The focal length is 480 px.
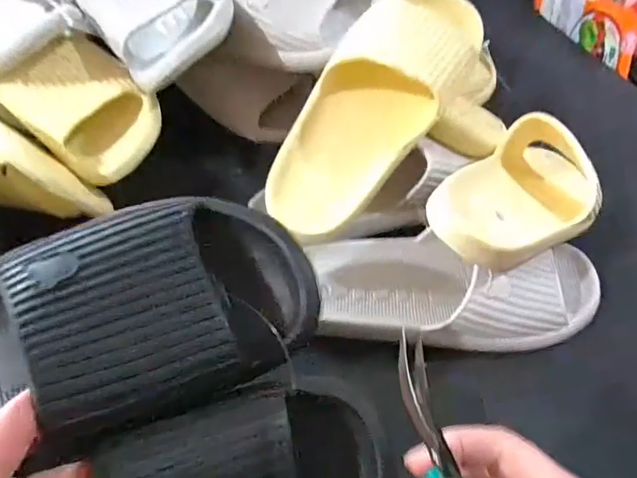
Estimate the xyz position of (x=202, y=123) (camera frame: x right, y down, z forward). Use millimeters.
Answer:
(-120, -120, 521)

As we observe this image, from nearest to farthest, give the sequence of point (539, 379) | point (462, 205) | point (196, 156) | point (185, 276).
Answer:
point (185, 276) → point (462, 205) → point (539, 379) → point (196, 156)

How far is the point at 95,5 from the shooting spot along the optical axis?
0.45 meters

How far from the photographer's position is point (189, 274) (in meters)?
0.24

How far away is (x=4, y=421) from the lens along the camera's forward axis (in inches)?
7.24

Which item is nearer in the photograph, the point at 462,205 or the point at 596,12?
the point at 462,205

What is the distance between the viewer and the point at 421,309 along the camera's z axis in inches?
14.50

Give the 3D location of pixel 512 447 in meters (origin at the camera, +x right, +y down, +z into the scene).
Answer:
(0.085, 0.091, 0.197)

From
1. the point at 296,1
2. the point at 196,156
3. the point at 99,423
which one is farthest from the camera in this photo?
the point at 196,156

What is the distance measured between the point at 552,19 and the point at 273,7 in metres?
0.55

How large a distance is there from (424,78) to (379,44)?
4.9 cm

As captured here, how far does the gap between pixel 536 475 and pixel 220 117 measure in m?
0.46

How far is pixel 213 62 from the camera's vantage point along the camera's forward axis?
511 mm

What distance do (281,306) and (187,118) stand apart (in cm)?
32.2

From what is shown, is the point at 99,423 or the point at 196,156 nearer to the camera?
the point at 99,423

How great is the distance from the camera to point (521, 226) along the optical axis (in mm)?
334

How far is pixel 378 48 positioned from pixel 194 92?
0.719 feet

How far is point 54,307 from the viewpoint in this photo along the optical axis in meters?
0.21

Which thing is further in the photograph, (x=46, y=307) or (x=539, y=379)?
(x=539, y=379)

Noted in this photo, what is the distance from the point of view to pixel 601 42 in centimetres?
69.5

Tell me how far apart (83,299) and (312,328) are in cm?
10.6

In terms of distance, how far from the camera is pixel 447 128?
16.46 inches

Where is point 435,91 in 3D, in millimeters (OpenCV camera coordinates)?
(90, -112, 365)
